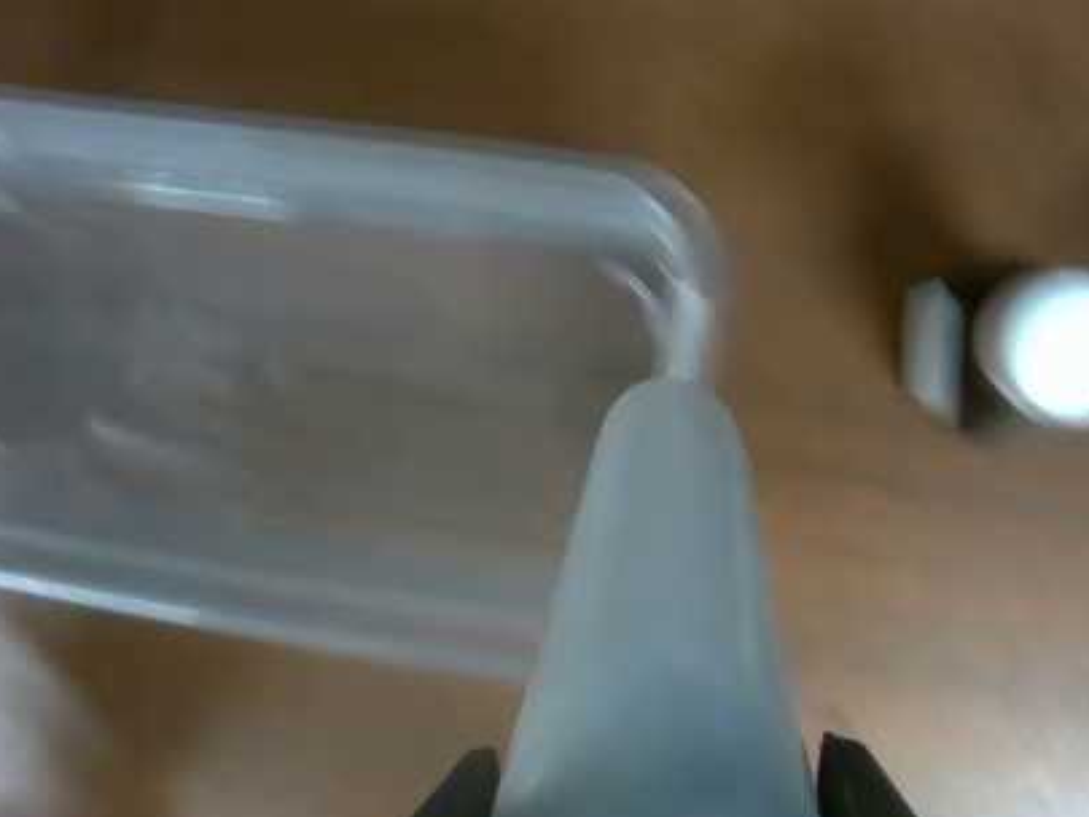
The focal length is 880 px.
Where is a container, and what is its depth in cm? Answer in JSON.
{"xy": [208, 358], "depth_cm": 33.4}
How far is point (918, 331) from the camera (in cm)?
28.2
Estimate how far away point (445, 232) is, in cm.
31.6
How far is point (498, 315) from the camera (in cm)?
31.8
